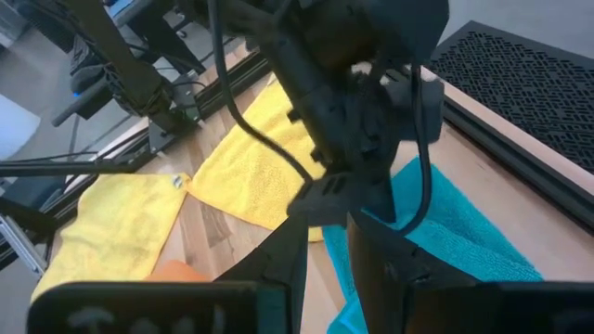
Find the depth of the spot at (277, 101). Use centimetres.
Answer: 54.0 centimetres
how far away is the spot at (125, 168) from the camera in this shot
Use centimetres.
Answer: 62.3 centimetres
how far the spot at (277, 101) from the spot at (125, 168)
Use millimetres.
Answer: 353 millimetres
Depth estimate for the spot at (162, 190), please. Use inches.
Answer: 21.8 inches
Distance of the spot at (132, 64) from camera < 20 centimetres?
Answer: no
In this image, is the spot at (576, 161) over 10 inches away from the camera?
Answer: yes
